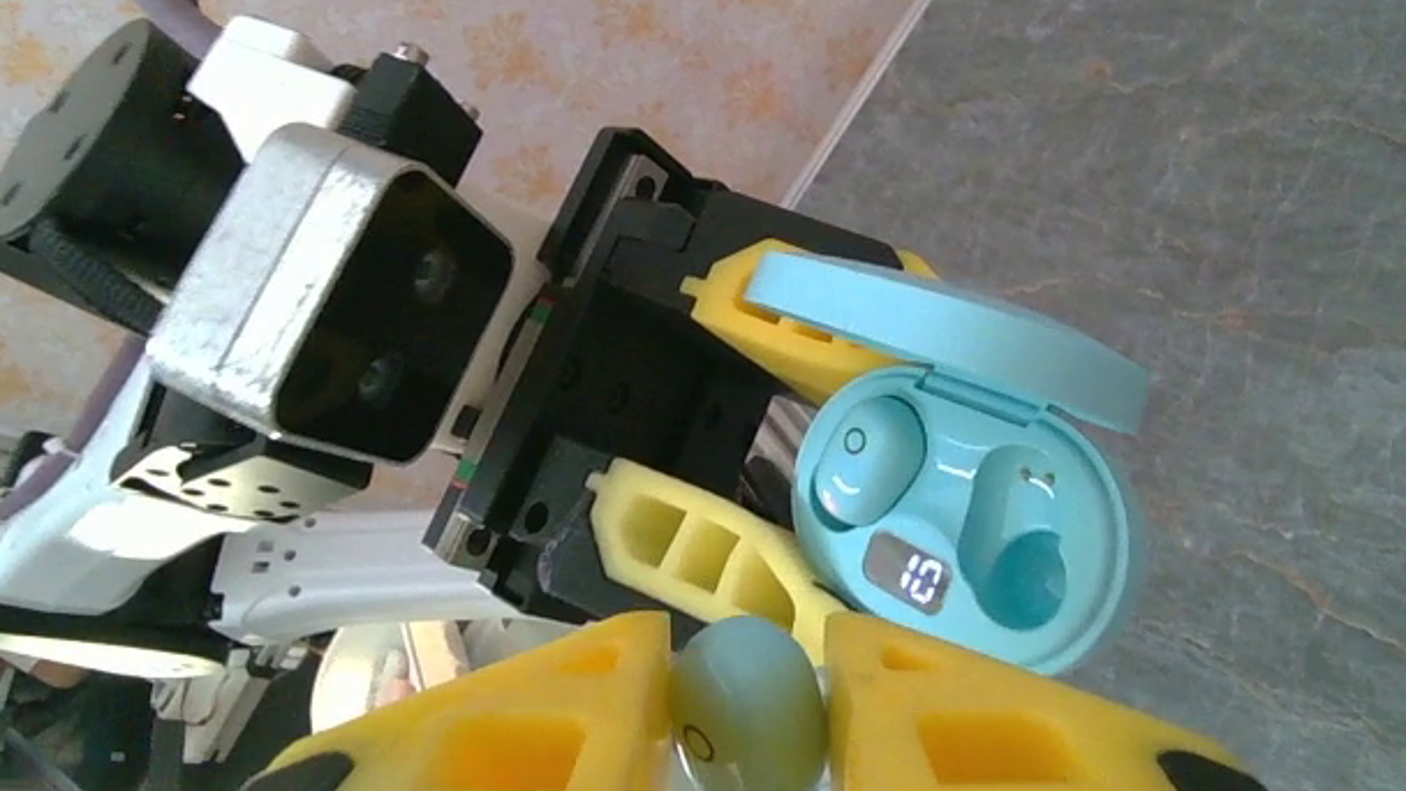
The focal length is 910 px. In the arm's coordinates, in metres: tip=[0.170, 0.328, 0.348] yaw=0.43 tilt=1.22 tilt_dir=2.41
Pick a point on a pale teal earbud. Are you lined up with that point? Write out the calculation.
Pale teal earbud: at (743, 720)
Where the gripper would land if lowered straight down: (753, 654)
Error right in the picture ≈ 0.001 m
Error up in the picture ≈ -0.007 m
Picture right, in the arm's axes = (cos(yaw), sin(yaw)) = (cos(0.43), sin(0.43)) = (0.909, 0.417)
Picture up, in the arm's axes = (-sin(yaw), cos(yaw)) = (-0.417, 0.909)
Move = error right × picture right + error up × picture up = 0.001 × (0.909, 0.417) + (-0.007) × (-0.417, 0.909) = (0.004, -0.006) m
New position = tip + move = (0.170, 0.328) + (0.004, -0.006) = (0.174, 0.322) m
Length of the move = √(0.004² + (-0.006)²) = 0.007 m
Lined up (within 0.02 m)? 0.007 < 0.02, so yes
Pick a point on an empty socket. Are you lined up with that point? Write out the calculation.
Empty socket: at (1016, 549)
Where the gripper would land if lowered straight down: (753, 654)
Error right in the picture ≈ 0.003 m
Error up in the picture ≈ 0.022 m
Picture right, in the arm's axes = (cos(yaw), sin(yaw)) = (cos(0.43), sin(0.43)) = (0.909, 0.417)
Picture up, in the arm's axes = (-sin(yaw), cos(yaw)) = (-0.417, 0.909)
Move = error right × picture right + error up × picture up = 0.003 × (0.909, 0.417) + 0.022 × (-0.417, 0.909) = (-0.006, 0.021) m
New position = tip + move = (0.170, 0.328) + (-0.006, 0.021) = (0.164, 0.349) m
Length of the move = √((-0.006)² + 0.021²) = 0.022 m
Lined up (within 0.02 m)? 0.022 ≥ 0.02, so no
